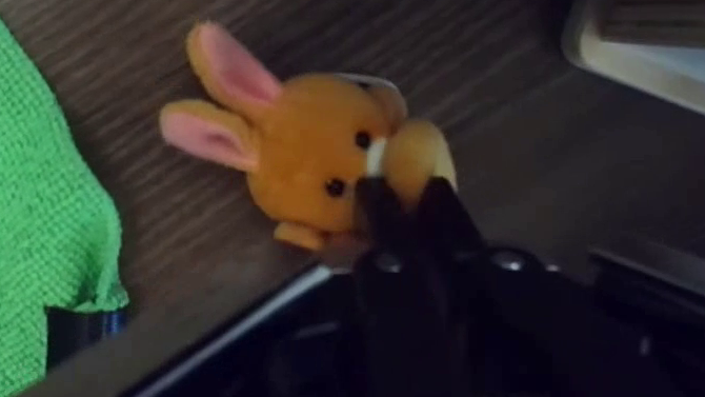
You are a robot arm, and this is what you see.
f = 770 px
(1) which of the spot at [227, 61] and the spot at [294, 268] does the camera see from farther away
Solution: the spot at [227, 61]
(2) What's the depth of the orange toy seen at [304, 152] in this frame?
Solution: 0.170 m, roughly.
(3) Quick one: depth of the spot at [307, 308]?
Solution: I'd estimate 0.117 m.
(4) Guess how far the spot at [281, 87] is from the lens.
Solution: Its depth is about 0.173 m.
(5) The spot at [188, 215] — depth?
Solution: About 0.195 m from the camera.
